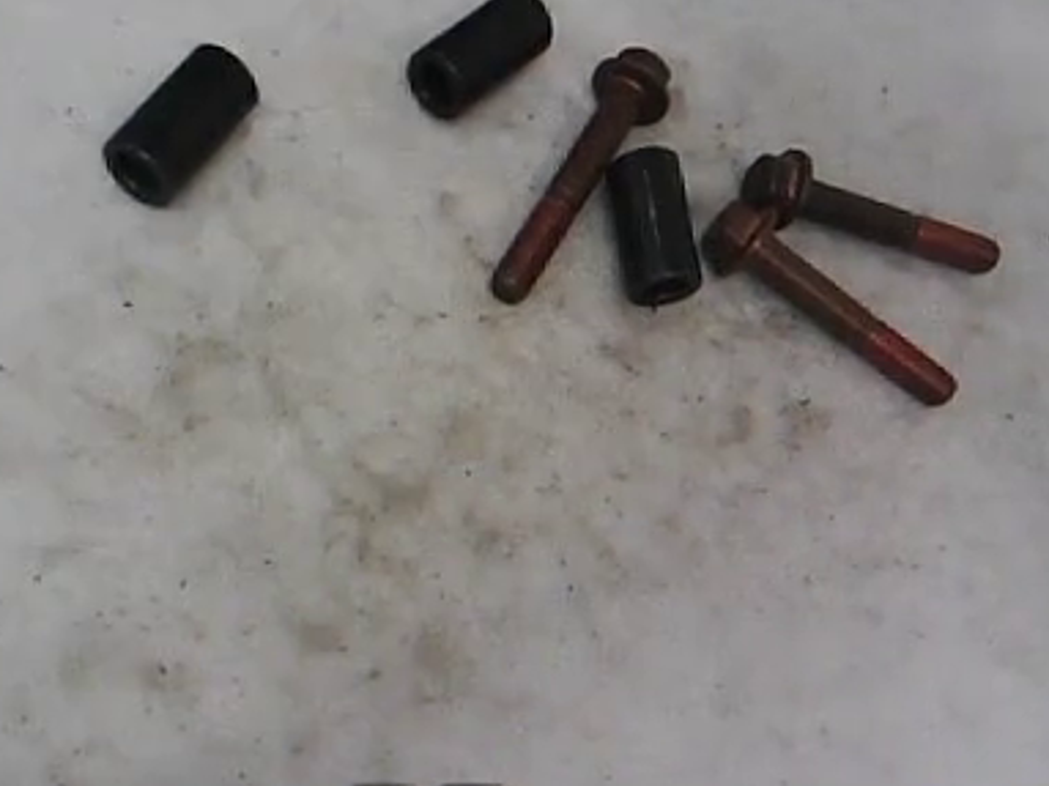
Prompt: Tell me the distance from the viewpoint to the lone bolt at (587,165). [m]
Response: 0.322 m

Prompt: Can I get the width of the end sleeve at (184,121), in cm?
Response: 1.7 cm

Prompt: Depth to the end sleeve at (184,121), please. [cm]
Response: 28.6 cm

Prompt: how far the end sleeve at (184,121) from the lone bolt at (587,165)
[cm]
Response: 9.7 cm

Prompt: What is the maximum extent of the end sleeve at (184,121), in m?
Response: 0.038 m

